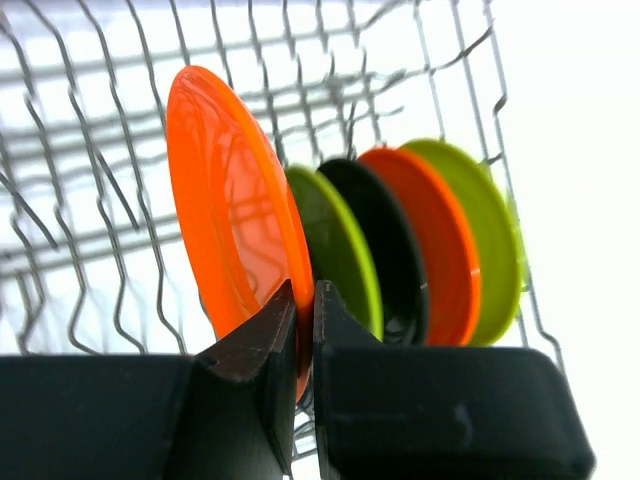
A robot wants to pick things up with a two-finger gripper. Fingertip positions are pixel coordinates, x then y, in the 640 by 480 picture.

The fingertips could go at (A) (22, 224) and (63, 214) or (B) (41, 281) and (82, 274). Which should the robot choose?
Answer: A

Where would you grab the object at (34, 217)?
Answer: [[25, 230], [66, 215]]

